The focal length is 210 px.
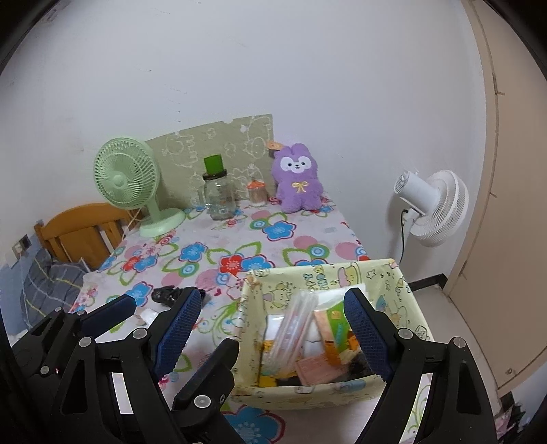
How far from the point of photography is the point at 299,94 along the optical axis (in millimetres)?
553

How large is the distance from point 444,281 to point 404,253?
1.694 ft

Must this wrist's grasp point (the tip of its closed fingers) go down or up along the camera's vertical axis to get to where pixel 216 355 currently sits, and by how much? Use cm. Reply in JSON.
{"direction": "down", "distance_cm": 2.4}

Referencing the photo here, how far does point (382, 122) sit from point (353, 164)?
0.656 ft

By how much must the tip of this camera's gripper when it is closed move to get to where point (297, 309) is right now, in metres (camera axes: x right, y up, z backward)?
(0.028, -0.049, -0.098)

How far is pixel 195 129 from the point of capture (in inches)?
23.55

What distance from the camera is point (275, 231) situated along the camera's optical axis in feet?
1.729

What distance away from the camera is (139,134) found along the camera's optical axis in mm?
578

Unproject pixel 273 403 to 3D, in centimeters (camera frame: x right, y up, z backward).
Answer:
(0.1, -15.1, -14.3)

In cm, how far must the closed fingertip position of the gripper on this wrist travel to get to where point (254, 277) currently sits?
13.1

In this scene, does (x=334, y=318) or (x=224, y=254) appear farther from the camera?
(x=224, y=254)

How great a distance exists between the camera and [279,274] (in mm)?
256

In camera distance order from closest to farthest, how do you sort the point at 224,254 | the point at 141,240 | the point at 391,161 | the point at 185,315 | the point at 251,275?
the point at 185,315 → the point at 251,275 → the point at 224,254 → the point at 141,240 → the point at 391,161

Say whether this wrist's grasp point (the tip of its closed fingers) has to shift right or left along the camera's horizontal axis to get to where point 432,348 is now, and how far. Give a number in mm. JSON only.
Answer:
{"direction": "right", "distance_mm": 65}

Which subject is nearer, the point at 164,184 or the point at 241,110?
the point at 241,110

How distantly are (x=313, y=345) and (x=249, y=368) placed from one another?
0.095 meters

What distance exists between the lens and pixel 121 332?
28.6 cm

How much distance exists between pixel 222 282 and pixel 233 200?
296 mm

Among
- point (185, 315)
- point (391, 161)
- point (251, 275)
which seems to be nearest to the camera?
point (185, 315)

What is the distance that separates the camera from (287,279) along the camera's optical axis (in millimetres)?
259

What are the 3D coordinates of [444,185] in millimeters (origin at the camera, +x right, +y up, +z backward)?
(579, 161, -515)

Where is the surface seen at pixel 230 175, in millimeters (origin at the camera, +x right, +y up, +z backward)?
(-141, 200, -688)

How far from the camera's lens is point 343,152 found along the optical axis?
0.656 m

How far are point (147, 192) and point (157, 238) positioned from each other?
5.77 inches

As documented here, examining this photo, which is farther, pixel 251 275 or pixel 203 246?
pixel 203 246

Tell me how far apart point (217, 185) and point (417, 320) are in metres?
0.547

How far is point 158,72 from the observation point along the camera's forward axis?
46.8 cm
